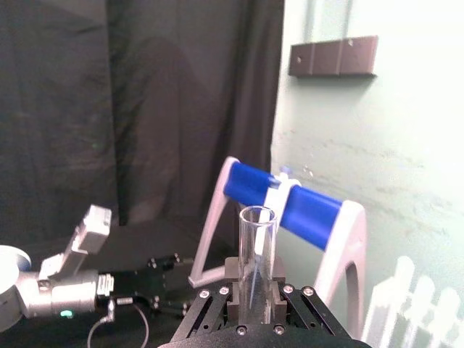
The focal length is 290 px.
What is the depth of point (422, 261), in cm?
66.8
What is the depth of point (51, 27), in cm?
61.4
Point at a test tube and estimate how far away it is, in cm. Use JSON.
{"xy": [263, 244], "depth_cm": 13.1}
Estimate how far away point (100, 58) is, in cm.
67.5
